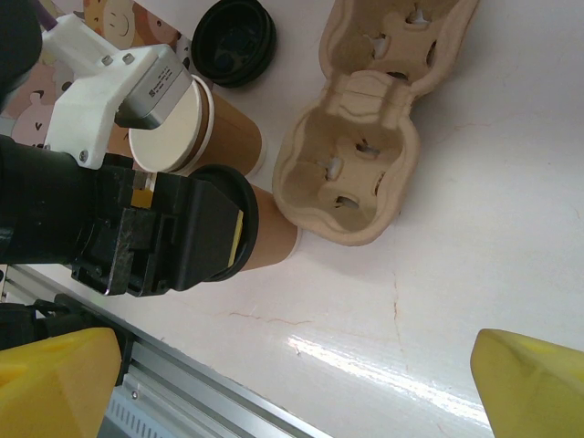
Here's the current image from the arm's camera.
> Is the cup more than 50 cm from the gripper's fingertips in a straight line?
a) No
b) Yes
a
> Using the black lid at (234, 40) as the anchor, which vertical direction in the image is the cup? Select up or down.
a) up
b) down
b
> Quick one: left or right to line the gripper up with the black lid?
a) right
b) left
b
